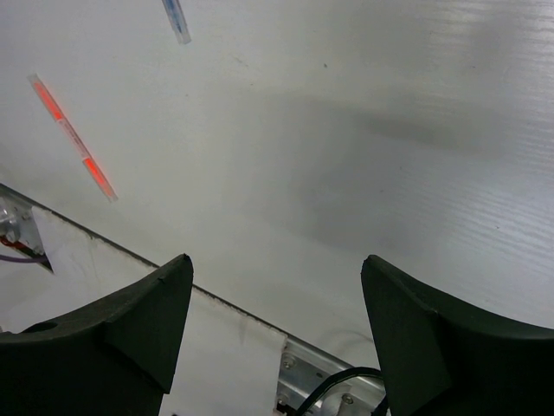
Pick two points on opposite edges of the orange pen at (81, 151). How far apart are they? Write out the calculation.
Physical size: about 15.3 cm
Opposite edges: (31, 76), (114, 200)
Apparent size = sqrt((114 - 31)^2 + (200 - 76)^2) = 149 px
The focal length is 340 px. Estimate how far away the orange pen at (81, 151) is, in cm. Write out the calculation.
Depth = focal length * physical size / apparent size = 340 * 15.3 / 149 = 34.9 cm
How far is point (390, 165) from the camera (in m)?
0.210
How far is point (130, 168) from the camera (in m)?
0.339
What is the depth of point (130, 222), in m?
0.377
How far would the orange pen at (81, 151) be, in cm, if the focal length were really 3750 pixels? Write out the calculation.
Depth = focal length * physical size / apparent size = 3750 * 15.3 / 149 = 385.1 cm
